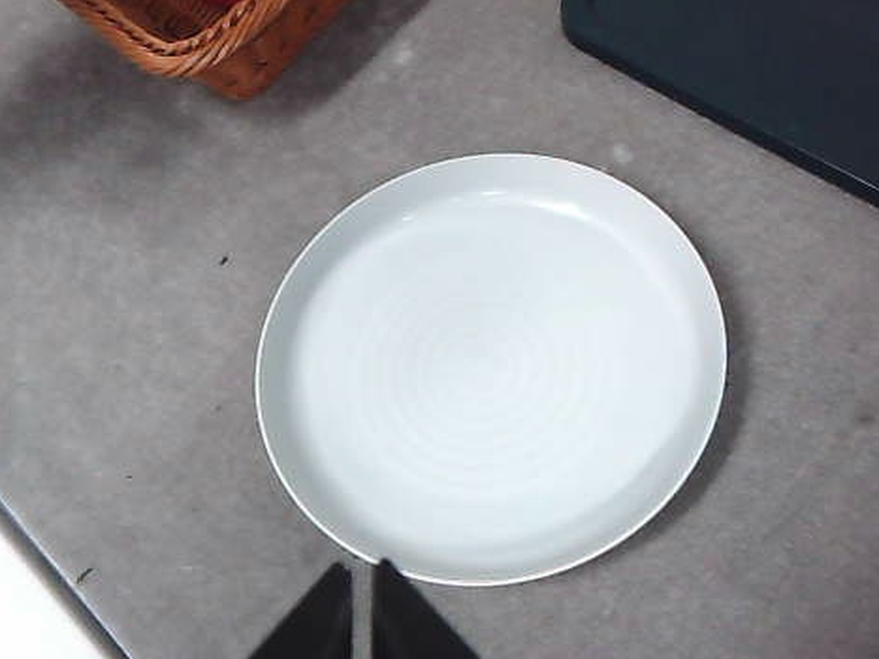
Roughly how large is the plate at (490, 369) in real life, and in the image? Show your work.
Physical size ~ 18.4 cm
Opposite edges: (256, 369), (725, 369)
Size in pixels = 725 - 256 = 469 px
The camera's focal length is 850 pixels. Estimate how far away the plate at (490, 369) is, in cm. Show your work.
Distance from the camera = focal length * physical size / size in pixels = 850 * 18.4 / 469 = 33.3 cm
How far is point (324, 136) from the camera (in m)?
0.423
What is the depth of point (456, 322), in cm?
36.0
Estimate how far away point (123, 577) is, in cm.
36.4
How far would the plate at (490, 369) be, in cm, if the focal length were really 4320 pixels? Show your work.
Distance from the camera = focal length * physical size / size in pixels = 4320 * 18.4 / 469 = 169.5 cm
